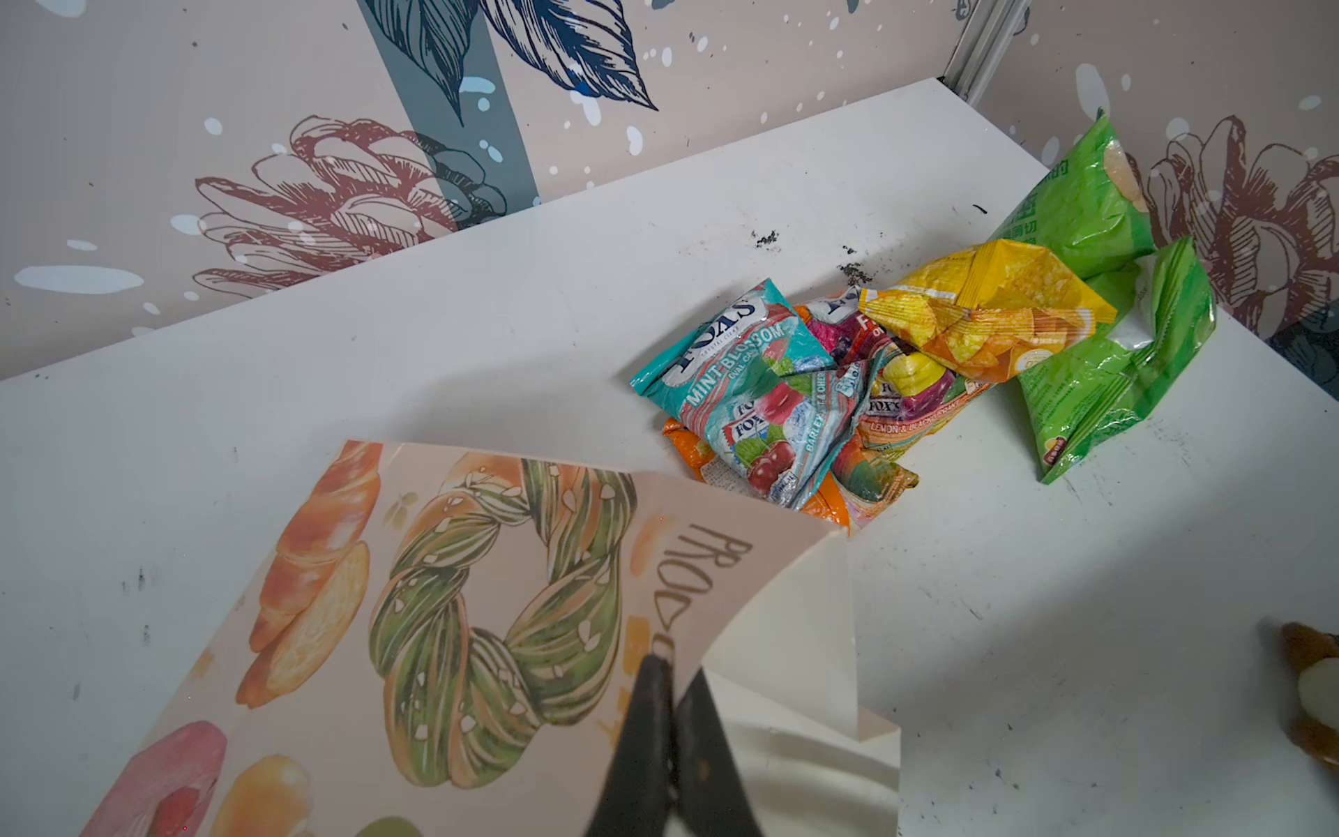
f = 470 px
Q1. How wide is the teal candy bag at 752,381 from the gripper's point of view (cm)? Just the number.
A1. 12.5

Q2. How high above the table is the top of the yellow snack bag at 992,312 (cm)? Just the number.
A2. 11.4

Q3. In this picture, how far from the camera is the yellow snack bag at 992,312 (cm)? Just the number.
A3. 28.7

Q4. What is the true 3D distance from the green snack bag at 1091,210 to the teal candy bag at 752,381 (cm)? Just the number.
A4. 24.3

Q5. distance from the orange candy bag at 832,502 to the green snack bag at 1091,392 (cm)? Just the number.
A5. 20.0

